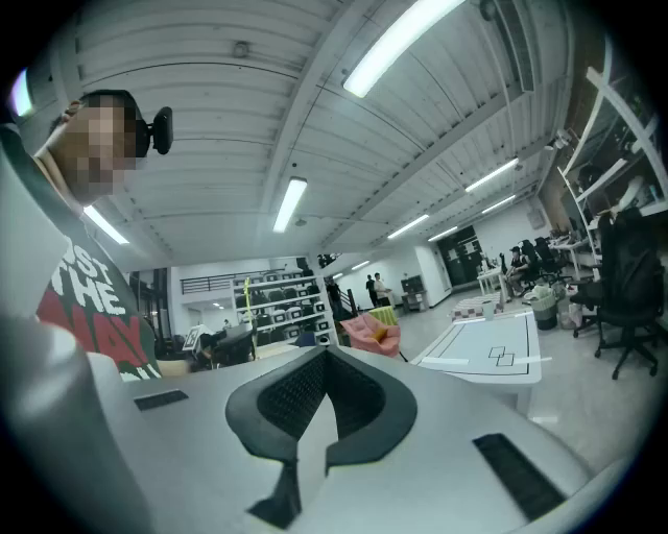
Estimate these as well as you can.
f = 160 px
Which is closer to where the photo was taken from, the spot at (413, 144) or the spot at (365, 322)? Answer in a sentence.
It looks like the spot at (413, 144) is nearer.
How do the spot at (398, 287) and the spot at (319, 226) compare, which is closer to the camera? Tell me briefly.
the spot at (319, 226)
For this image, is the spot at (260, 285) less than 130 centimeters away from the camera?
No
